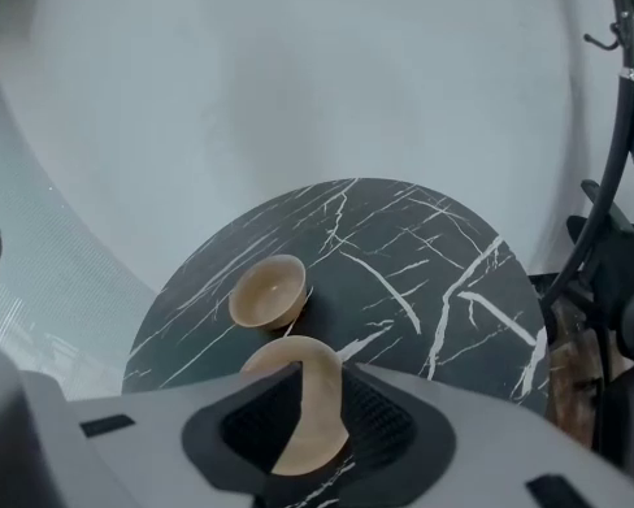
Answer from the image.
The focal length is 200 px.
depth of pixel (192, 169) relative to pixel (409, 207), how much more
Give it in metres.
Answer:
0.337 metres
Give me the depth of pixel (331, 112). Give it in metres.
Answer:
0.503 metres
is the camera less than 0.1 metres away from pixel (235, 367)
Yes or no?
Answer:
no
If I'm looking through this camera, how far away is pixel (383, 88) (metres)?
Answer:
0.428 metres
Any idea how far pixel (383, 88) is from pixel (309, 140) (metres)?
Answer:
0.262 metres
Is pixel (309, 140) or pixel (386, 255) the nearer one?
Answer:
pixel (386, 255)
how far apart pixel (331, 112) and pixel (192, 169)
Give it in metres.
Answer:
0.578 metres
Based on this photo, what's the distance between pixel (409, 207) and pixel (235, 367) (metres)?
Answer:
0.405 metres
